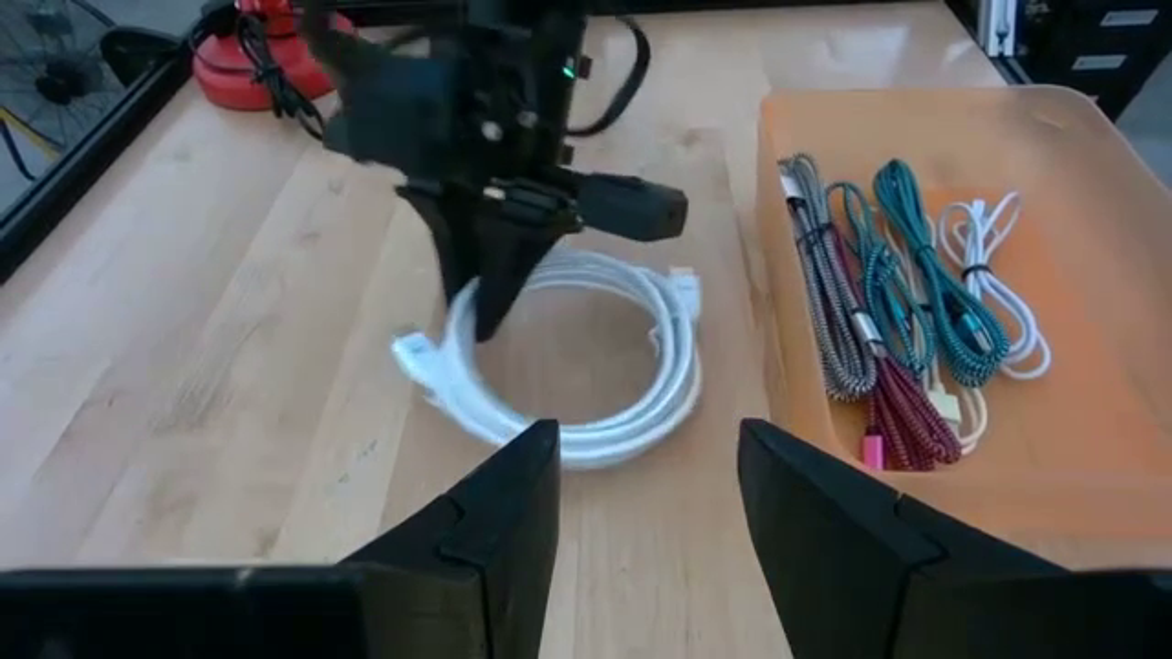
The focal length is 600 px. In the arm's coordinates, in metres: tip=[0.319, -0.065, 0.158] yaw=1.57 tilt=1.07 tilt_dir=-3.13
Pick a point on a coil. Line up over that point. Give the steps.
Coil: pixel (605, 387)
Where the gripper would land: (629, 657)
Gap right in the image ≈ -0.008 m
Gap up in the image ≈ 0.129 m
Image right, in the arm's axes = (cos(yaw), sin(yaw)) = (cos(1.57), sin(1.57)) = (0.001, 1.000)
Image up, in the arm's axes = (-sin(yaw), cos(yaw)) = (-1.000, 0.001)
Move = gap right × image right + gap up × image up = -0.008 × (0.001, 1.000) + 0.129 × (-1.000, 0.001) = (-0.129, -0.008) m
Goal = tip + move = (0.319, -0.065) + (-0.129, -0.008) = (0.190, -0.073) m
Distance to move = √((-0.129)² + (-0.008)²) = 0.129 m
Lined up already (within 0.02 m)? 0.129 ≥ 0.02, so no
